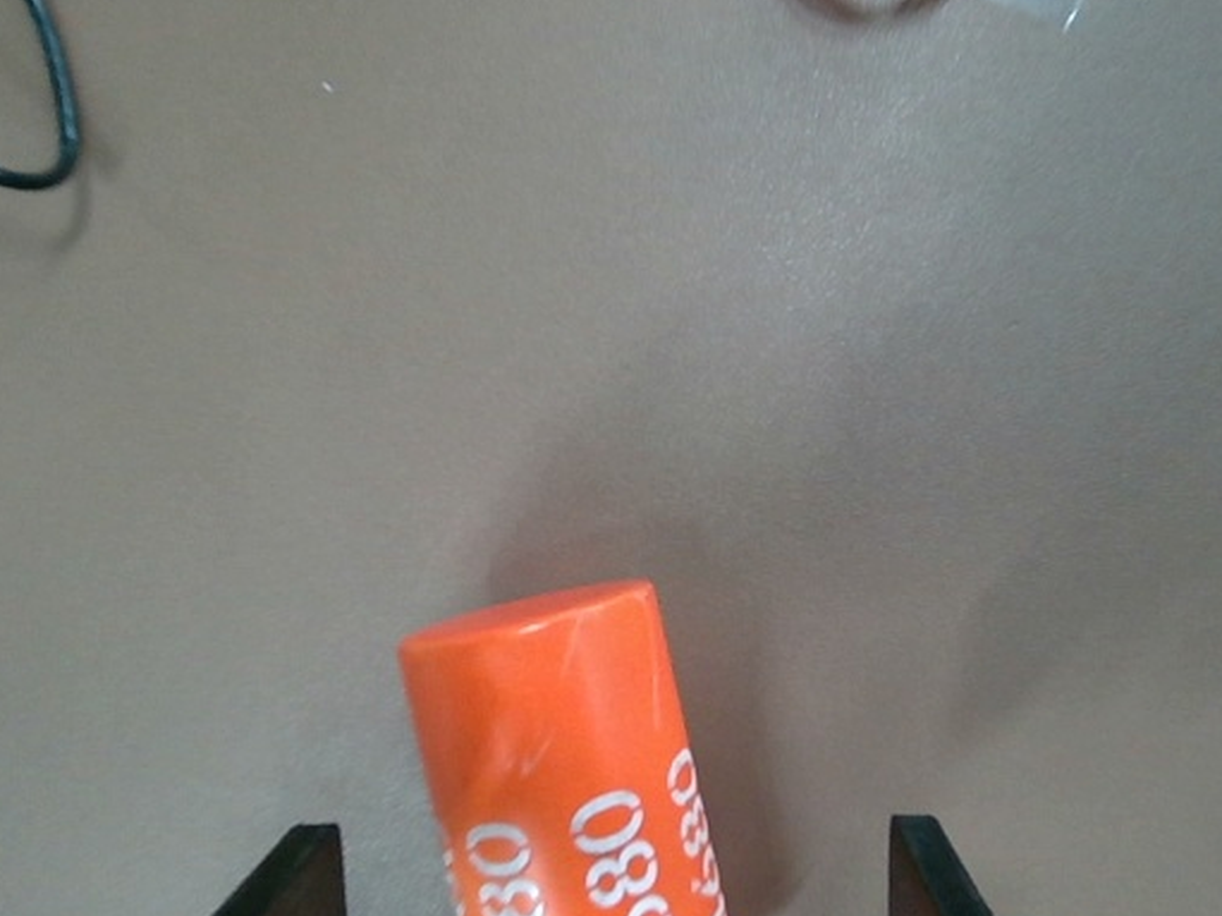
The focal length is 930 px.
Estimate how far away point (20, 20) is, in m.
0.189
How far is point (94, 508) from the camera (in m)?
0.190
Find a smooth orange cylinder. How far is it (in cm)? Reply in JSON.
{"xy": [546, 713], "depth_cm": 14.4}
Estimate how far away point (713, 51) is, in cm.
18.2
